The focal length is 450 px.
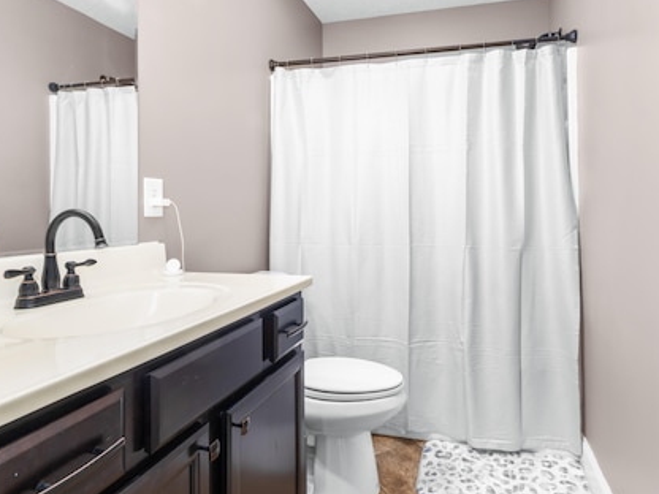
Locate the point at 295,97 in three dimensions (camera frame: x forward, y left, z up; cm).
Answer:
(223, 16, 75)

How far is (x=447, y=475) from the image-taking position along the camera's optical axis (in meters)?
1.85

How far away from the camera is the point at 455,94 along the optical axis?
199 cm

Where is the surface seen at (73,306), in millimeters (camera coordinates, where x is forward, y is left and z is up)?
(1082, 586, -135)

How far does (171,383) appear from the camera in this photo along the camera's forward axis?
30.2 inches

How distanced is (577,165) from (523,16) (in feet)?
3.93

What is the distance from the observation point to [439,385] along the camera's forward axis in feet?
6.92

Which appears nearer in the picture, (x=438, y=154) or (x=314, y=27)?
(x=438, y=154)

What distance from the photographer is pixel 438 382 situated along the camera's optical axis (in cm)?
211

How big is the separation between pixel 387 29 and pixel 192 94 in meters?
1.59

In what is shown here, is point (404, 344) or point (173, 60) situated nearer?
point (173, 60)

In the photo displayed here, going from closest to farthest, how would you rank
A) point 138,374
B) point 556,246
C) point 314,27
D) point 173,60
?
point 138,374
point 173,60
point 556,246
point 314,27

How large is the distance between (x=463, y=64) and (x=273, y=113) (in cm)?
95

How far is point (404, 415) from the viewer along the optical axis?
7.08ft

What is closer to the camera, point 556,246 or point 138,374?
point 138,374

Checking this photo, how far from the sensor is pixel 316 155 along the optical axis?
223 cm

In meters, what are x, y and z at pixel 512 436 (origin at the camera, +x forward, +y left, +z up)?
(1.97, -0.82, -0.84)

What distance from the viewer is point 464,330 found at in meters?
2.03

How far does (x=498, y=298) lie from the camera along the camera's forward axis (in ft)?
6.50

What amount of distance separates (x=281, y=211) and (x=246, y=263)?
1.06 ft

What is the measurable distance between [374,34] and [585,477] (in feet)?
8.57

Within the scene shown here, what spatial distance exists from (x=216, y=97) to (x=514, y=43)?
1.30m

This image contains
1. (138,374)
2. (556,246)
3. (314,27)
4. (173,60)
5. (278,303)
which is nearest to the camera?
(138,374)
